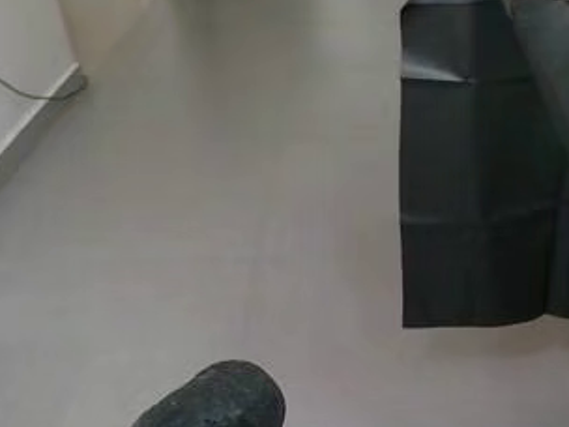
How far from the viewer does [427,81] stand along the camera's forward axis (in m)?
0.802

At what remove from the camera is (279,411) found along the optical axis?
0.102 m

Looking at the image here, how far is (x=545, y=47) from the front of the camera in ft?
1.610

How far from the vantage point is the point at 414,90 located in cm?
81.2

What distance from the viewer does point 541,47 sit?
49.1 centimetres

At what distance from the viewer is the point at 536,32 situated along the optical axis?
0.516 meters

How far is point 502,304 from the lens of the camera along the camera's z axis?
0.904m

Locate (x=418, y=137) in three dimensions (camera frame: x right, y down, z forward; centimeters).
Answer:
(14.6, -8.3, 83.0)

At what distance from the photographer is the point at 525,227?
2.837ft

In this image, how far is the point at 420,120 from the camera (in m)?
0.822
